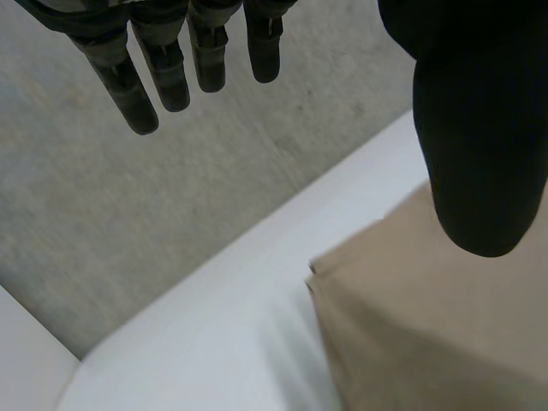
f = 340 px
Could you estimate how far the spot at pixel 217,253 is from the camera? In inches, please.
Close to 27.8 inches.
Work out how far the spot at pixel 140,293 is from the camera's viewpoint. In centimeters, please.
Maybe 68.3 centimeters.
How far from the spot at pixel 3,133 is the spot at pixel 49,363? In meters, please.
approx 0.412 meters
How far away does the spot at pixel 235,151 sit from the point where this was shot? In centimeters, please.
The spot at pixel 235,151 sits about 68.9 centimeters away.
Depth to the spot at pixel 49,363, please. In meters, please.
Depth: 0.581 meters.
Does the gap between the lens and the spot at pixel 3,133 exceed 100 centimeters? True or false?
False.
